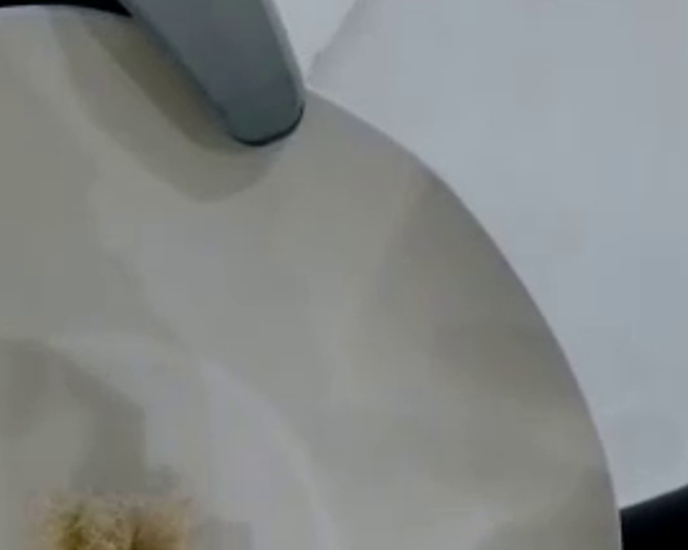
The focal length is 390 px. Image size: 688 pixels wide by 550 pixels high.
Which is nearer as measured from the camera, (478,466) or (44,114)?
(44,114)

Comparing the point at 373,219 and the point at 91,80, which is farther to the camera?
the point at 373,219

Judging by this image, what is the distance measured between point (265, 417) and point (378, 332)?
5.1cm

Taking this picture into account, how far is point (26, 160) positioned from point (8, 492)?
0.392ft

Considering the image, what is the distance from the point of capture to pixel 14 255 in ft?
0.34

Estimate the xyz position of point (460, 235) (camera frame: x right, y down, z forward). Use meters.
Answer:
(0.039, -0.014, 0.139)

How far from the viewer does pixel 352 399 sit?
0.14m

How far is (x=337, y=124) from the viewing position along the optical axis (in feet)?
0.42

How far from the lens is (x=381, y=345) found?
146mm

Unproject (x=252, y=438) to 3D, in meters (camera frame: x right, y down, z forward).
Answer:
(-0.030, 0.057, 0.126)

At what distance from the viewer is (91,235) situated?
115mm

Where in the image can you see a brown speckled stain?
[96,543]

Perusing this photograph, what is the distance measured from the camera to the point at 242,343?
0.13 metres

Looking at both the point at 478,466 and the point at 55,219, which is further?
the point at 478,466

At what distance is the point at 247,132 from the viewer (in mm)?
122

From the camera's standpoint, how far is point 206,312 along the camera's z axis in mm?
127

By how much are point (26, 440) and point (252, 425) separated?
3.30 inches

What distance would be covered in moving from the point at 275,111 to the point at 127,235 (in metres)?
0.06
